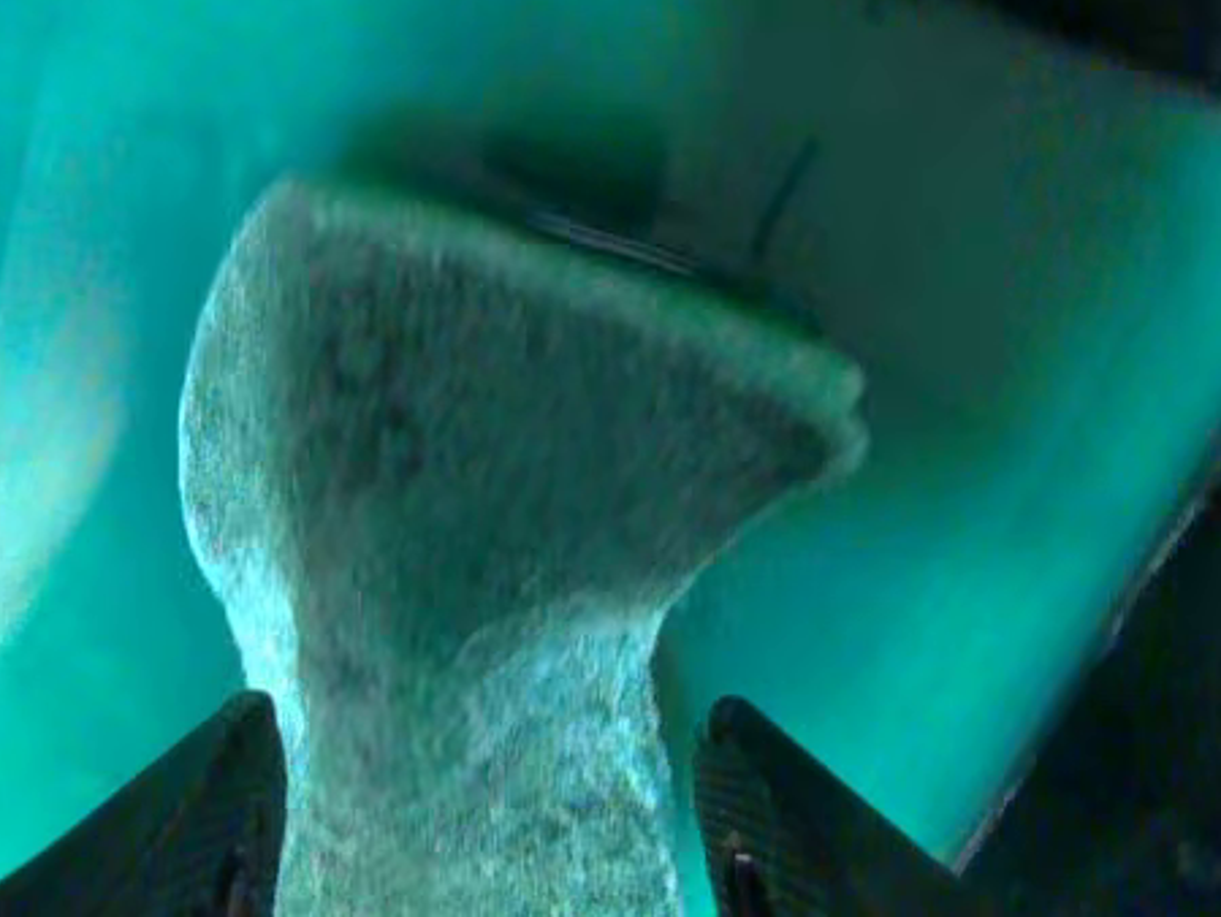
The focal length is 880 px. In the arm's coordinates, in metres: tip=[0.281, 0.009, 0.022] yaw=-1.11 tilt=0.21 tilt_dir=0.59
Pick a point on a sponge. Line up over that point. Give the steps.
Sponge: at (511, 457)
Spot straight below the gripper: (482, 713)
Error right in the picture ≈ 0.003 m
Error up in the picture ≈ 0.031 m
Picture right, in the arm's axes = (cos(yaw), sin(yaw)) = (cos(-1.11), sin(-1.11)) = (0.445, -0.896)
Picture up, in the arm's axes = (-sin(yaw), cos(yaw)) = (0.896, 0.445)
Move = error right × picture right + error up × picture up = 0.003 × (0.445, -0.896) + 0.031 × (0.896, 0.445) = (0.029, 0.011) m
Target = tip + move = (0.281, 0.009) + (0.029, 0.011) = (0.310, 0.020) m
Distance to move = √(0.029² + 0.011²) = 0.031 m
Lined up already (within 0.02 m)? 0.031 ≥ 0.02, so no
